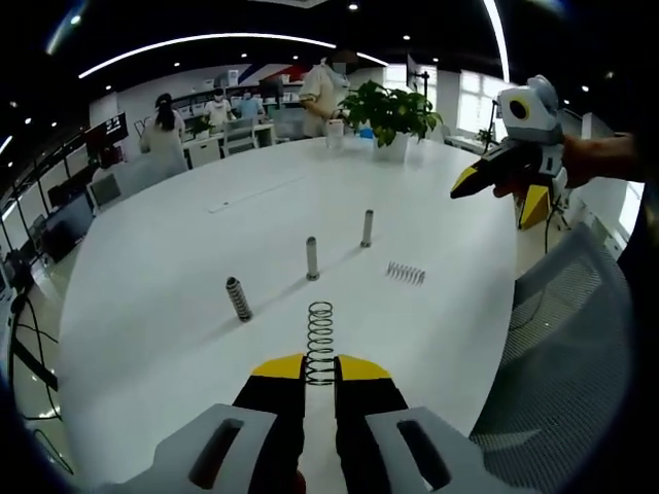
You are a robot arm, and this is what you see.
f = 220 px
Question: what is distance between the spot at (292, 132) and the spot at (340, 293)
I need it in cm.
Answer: It comes to 274.2cm.

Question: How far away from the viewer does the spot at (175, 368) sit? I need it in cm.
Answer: I'd estimate 17.0cm.

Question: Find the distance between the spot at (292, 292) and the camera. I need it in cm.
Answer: Estimated at 26.2cm.

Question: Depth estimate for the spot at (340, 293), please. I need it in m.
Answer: Approximately 0.260m.

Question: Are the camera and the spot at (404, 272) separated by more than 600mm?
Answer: No

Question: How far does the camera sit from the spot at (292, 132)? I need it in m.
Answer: 2.428m.

